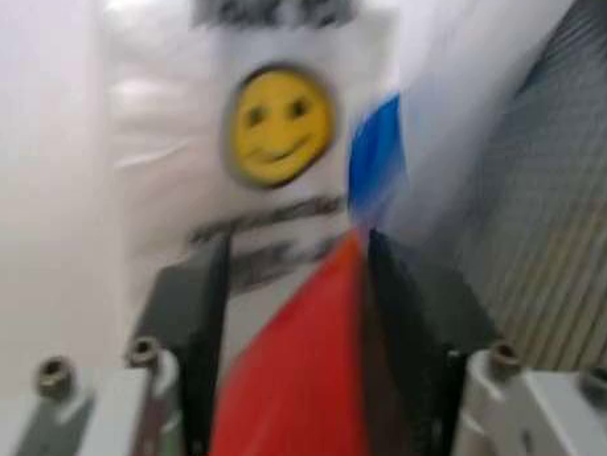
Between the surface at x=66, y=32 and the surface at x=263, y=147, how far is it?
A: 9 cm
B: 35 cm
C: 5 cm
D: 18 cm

D

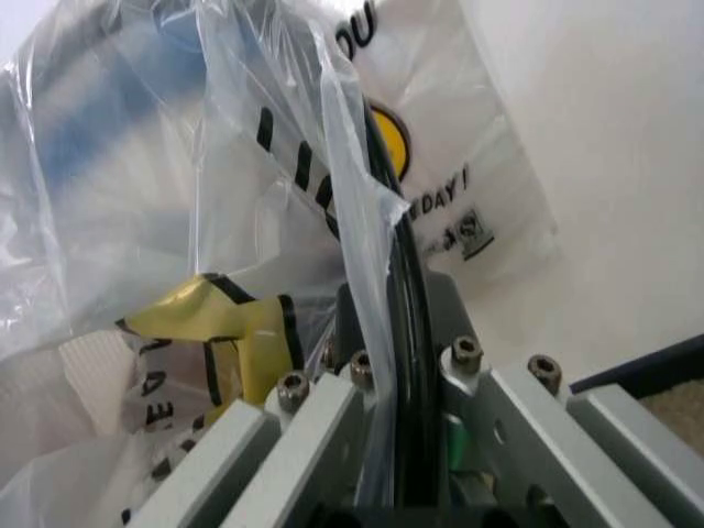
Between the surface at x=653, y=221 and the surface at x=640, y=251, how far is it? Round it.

3 cm.

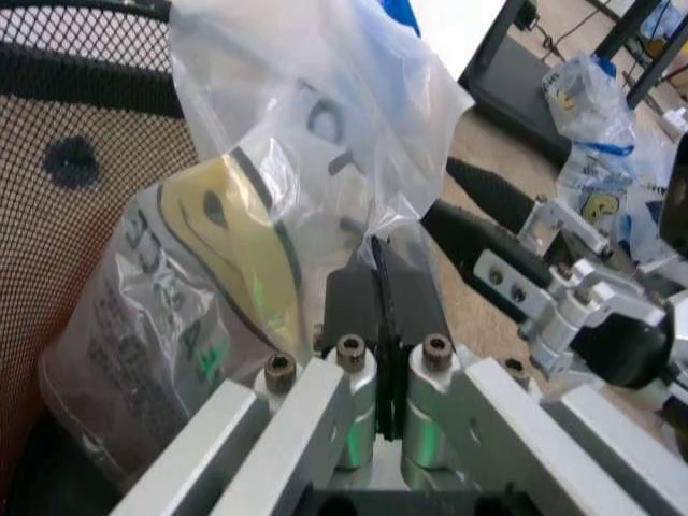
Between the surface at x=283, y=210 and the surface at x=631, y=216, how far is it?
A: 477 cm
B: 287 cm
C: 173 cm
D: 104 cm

D

